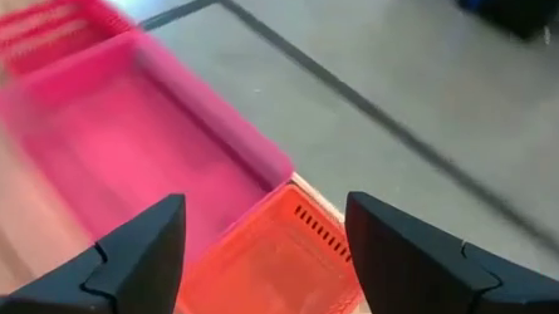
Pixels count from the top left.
Is the camera more than 1.4 metres away from the spot at pixel <509, 81>? (yes/no) -> yes
Depth estimate for the spot at pixel <441, 14>, please. Use a full sentence. -> The spot at pixel <441, 14> lies at roughly 2.47 metres from the camera.
Camera-to-spot at pixel <4, 60> range? Use a full sentence. -> From the viewpoint of this photo, the spot at pixel <4, 60> is 0.42 metres away.
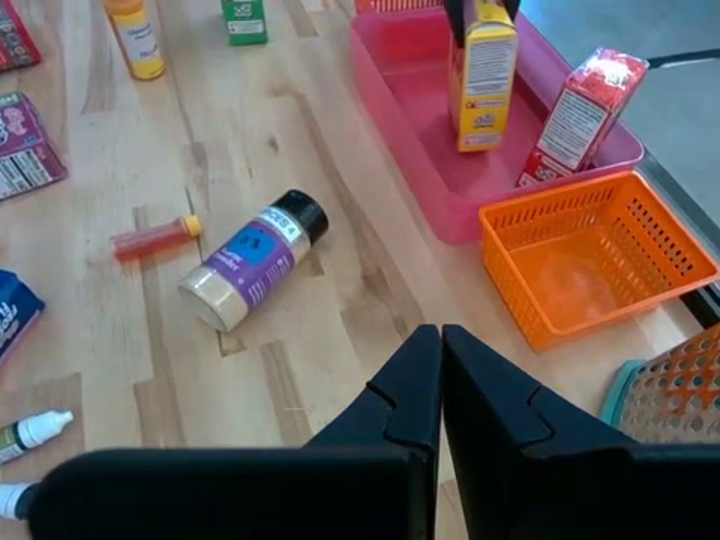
Is the camera more than 0.1 metres away from the spot at pixel <519, 405>? (yes/no) -> no
Depth estimate for the spot at pixel <333, 23>, please. Use a full sentence. -> The spot at pixel <333, 23> lies at roughly 0.59 metres from the camera.
Camera-to-spot at pixel <516, 98> range? Use a full sentence. -> From the viewpoint of this photo, the spot at pixel <516, 98> is 0.52 metres away.
